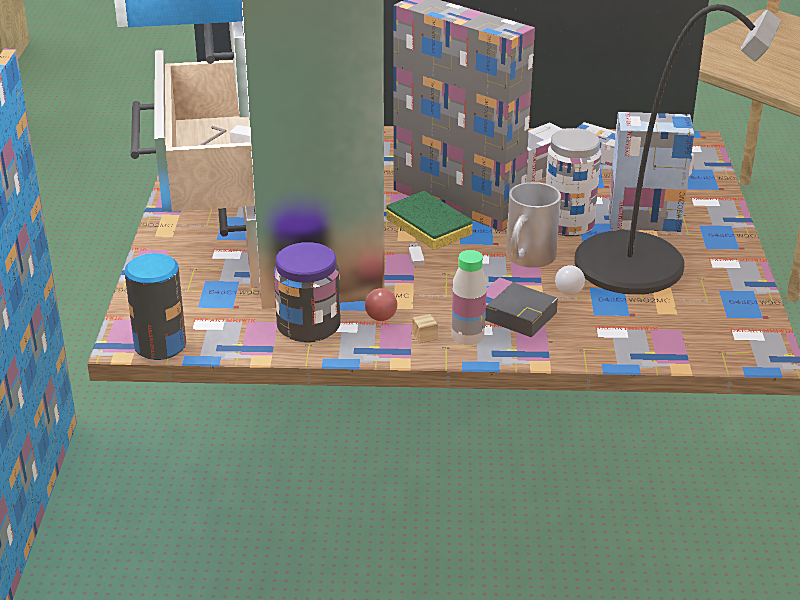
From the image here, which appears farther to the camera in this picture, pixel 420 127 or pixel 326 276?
pixel 420 127

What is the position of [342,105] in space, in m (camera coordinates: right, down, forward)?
(-0.070, -0.238, 1.669)

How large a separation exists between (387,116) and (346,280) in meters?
0.82

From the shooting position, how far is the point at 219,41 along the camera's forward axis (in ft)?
8.18

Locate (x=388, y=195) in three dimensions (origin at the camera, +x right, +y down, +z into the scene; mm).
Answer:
(-17, -159, 2073)

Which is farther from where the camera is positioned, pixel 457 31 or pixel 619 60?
pixel 619 60

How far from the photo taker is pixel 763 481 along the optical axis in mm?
2520

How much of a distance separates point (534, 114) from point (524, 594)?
0.88m

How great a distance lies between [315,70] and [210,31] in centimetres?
20.4

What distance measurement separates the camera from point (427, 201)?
200.7 centimetres

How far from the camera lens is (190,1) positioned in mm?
1596

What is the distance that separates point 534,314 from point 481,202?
0.919 ft

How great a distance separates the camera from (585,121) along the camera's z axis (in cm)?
255.8

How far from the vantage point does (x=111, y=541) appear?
238.3cm

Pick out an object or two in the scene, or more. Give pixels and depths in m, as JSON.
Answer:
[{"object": "ball", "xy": [570, 280], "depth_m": 1.818}, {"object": "jar", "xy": [307, 292], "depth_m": 1.701}]

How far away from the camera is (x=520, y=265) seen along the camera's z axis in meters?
1.91

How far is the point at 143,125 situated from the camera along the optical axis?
374.3 centimetres
